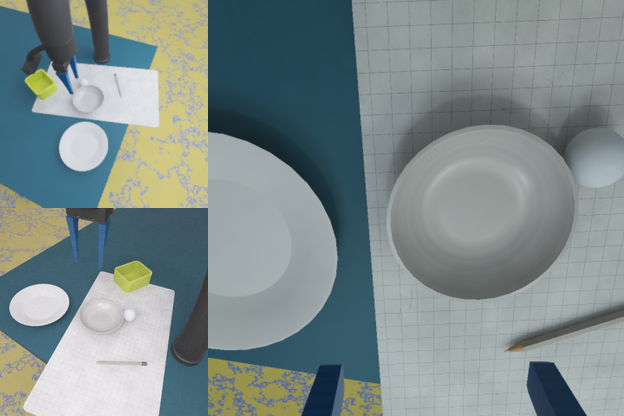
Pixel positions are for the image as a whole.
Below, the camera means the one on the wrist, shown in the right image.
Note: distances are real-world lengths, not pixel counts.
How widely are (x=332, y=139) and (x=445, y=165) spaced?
87 millimetres

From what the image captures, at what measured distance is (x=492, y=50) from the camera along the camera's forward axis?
26.7 cm

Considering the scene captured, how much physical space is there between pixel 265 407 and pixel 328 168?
1267 millimetres

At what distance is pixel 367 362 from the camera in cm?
36.2

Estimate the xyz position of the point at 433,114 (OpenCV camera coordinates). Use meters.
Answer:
(0.012, -0.070, 0.280)

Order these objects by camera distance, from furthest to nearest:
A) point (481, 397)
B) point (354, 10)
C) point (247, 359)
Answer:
point (481, 397), point (247, 359), point (354, 10)

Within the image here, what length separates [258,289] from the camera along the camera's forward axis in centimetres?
32.2

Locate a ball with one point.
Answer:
(597, 157)

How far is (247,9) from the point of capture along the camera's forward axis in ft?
0.82

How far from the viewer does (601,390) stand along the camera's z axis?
38.9cm

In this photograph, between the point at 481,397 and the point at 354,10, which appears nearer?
the point at 354,10

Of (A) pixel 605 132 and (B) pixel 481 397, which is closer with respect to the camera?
(A) pixel 605 132

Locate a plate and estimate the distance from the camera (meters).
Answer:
[223, 242], 0.304 meters

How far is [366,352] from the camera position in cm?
35.7

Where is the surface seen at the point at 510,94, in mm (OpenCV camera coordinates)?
(69, -83, 279)

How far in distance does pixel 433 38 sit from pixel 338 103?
3.18 inches

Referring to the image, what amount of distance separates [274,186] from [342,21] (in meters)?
0.13

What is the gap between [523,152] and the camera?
0.914 ft

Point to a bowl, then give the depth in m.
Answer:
[482, 213], 0.307 m

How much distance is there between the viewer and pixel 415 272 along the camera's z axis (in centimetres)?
29.7

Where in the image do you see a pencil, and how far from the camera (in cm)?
(586, 326), 34.8 cm
